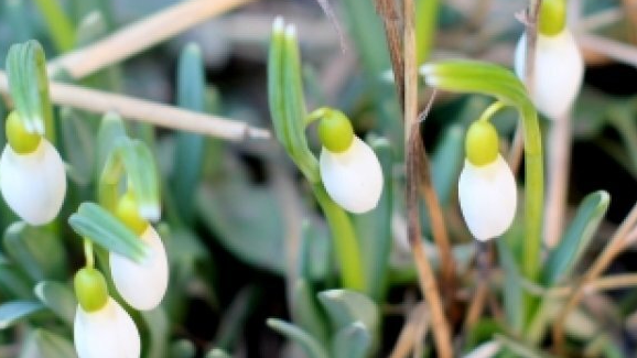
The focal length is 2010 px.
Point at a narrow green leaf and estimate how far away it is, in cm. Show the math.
Position in the image: (187, 139)
Endpoints: (185, 223), (193, 42)
Apparent span = √((193 - 185)² + (223 - 42)²) = 181 px
Actual span ≈ 3.1 cm
Distance = focal length · actual span / apparent span = 2010 · 3.1 / 181 = 34.4 cm
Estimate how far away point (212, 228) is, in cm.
36.1
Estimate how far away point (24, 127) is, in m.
0.294
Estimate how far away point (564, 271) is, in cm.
32.4
